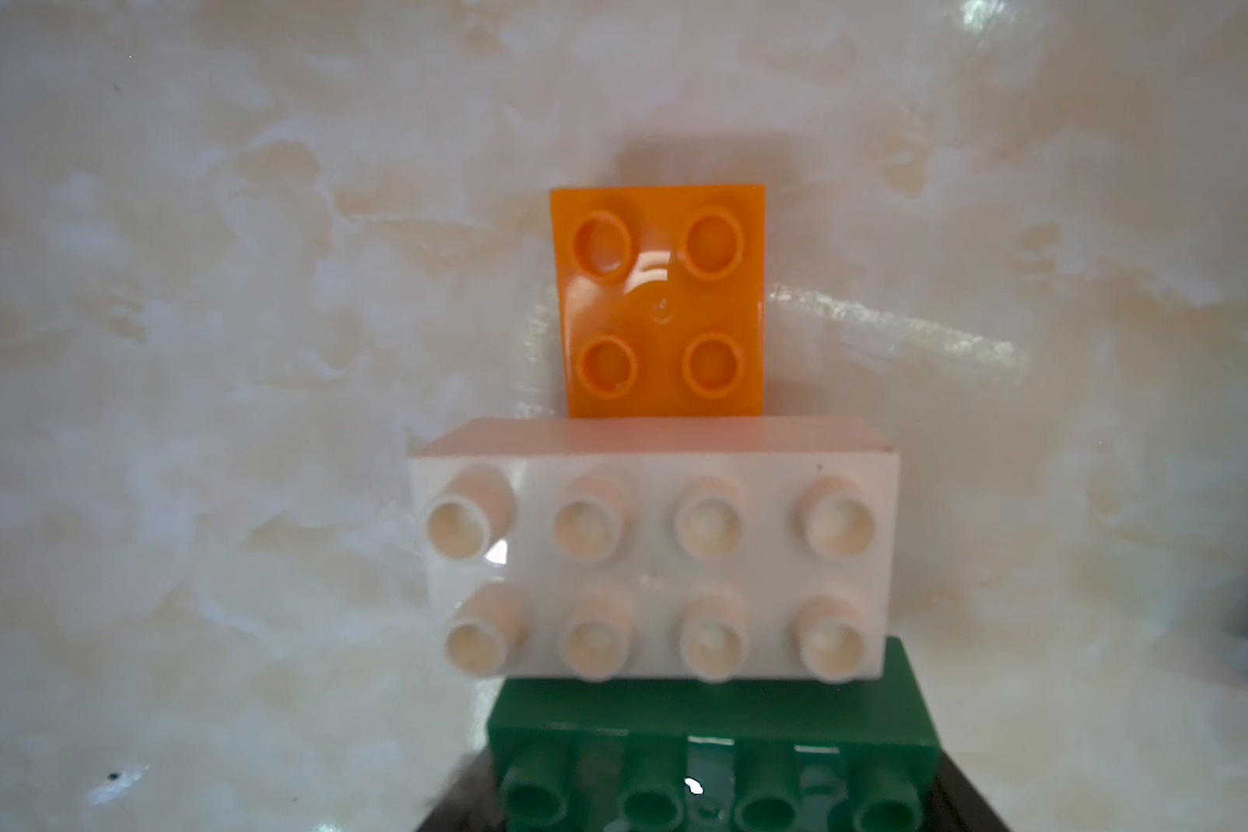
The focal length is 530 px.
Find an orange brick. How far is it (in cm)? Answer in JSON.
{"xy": [658, 299], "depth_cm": 7.6}
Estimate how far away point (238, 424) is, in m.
0.11
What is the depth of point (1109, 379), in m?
0.10
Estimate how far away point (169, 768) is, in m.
0.13
